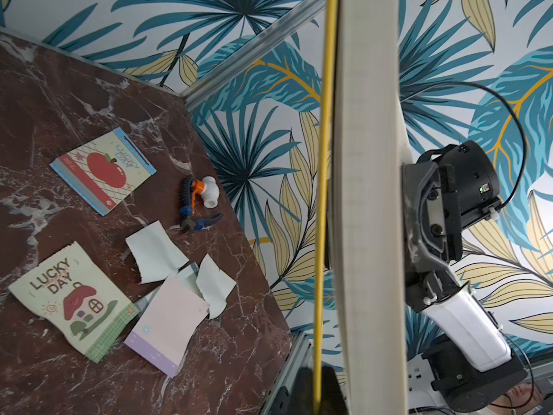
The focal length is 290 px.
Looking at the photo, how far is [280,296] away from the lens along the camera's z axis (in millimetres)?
884

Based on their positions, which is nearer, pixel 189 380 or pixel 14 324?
pixel 14 324

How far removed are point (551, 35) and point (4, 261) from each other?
39.91 inches

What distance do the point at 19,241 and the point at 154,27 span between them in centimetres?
46.2

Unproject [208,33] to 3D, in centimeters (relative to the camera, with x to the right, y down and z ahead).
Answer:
(-15.4, -38.2, 70.9)

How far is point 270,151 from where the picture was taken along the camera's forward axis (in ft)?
2.76

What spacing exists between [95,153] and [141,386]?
33.6 centimetres

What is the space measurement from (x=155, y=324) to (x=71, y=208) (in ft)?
0.63

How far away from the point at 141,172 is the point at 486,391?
0.65m

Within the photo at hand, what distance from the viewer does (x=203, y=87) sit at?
870 millimetres

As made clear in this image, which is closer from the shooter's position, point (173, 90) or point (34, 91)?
point (34, 91)

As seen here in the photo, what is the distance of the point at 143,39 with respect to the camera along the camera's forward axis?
0.65 meters

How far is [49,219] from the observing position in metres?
0.41

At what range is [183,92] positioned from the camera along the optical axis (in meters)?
0.88

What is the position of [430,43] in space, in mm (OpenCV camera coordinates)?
(375, -373, 658)

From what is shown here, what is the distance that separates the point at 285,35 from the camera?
31.06 inches

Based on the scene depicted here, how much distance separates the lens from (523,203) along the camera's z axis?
612mm

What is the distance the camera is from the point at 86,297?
407mm

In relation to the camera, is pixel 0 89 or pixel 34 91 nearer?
pixel 0 89

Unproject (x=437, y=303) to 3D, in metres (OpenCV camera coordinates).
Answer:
(0.178, 0.099, 0.291)

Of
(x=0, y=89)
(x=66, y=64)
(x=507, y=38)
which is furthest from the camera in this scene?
(x=507, y=38)

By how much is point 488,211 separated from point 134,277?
488mm

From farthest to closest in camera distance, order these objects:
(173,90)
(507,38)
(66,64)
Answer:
(173,90) → (507,38) → (66,64)
